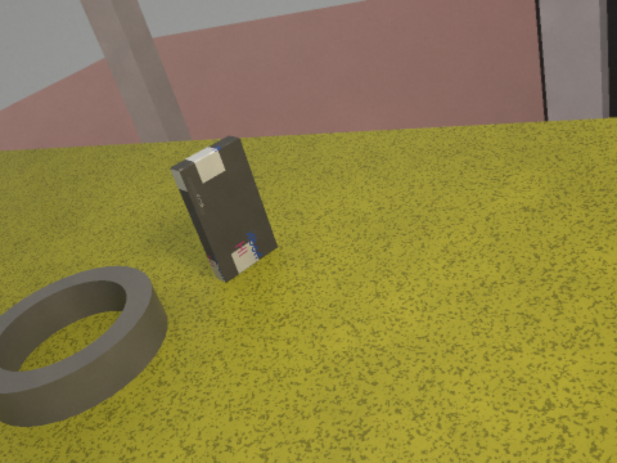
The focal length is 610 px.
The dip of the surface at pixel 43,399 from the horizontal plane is 90°.
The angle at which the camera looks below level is 29°.
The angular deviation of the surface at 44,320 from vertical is 0°.
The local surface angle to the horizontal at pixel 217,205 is 90°.
